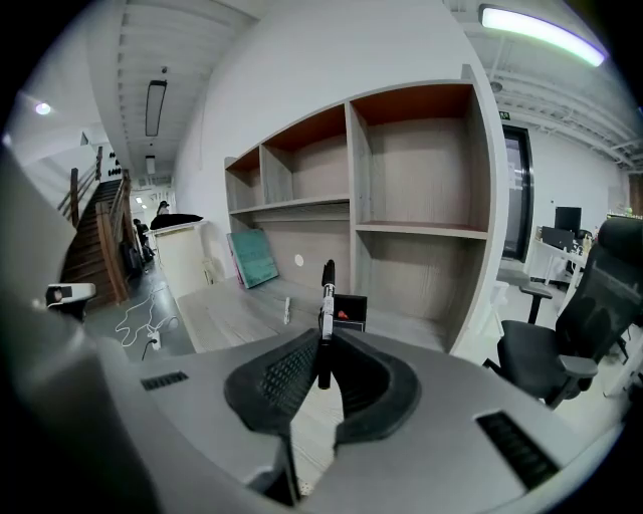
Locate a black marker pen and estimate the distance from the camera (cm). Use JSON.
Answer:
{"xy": [326, 302], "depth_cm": 11.8}

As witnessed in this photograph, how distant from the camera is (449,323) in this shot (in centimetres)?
31.2

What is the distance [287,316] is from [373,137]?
577mm

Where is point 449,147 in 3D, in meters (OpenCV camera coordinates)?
(0.287, -0.253, 0.248)

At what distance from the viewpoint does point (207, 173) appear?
105.0cm

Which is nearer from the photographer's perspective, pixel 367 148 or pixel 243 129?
pixel 367 148

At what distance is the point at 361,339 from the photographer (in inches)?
3.49

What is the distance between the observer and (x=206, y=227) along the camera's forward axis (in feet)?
4.364

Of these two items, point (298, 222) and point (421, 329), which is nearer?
point (421, 329)

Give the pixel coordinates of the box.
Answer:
(350, 312)

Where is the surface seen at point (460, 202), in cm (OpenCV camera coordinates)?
(31.1, -12.4, 27.2)

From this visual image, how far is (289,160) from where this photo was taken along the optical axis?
1.662ft

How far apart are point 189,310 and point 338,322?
582 mm

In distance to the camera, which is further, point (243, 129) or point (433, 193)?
point (243, 129)

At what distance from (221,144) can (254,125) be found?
1.545 feet

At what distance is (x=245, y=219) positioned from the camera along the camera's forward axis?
0.704m

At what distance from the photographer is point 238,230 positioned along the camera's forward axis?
26.84 inches

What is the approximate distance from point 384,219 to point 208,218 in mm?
1562

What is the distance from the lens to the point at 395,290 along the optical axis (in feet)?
1.398
